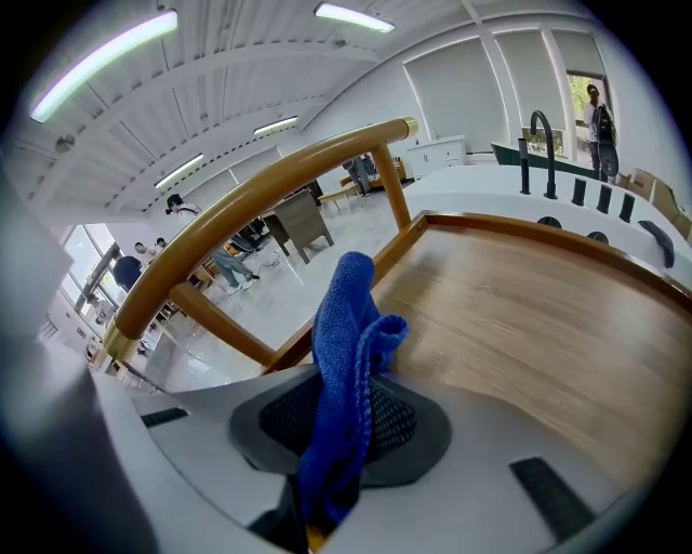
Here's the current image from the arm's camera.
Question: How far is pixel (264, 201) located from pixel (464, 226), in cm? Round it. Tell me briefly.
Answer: From pixel (264, 201) to pixel (464, 226) it is 21 cm.

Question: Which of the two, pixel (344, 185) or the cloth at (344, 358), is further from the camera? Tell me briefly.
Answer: Of the two, pixel (344, 185) and the cloth at (344, 358), the farther is pixel (344, 185).

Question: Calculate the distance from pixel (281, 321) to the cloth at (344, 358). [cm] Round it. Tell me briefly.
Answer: The distance of pixel (281, 321) from the cloth at (344, 358) is about 133 cm.

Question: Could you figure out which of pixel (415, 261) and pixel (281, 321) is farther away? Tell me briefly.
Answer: When pixel (415, 261) and pixel (281, 321) are compared by camera distance, the farther is pixel (281, 321).

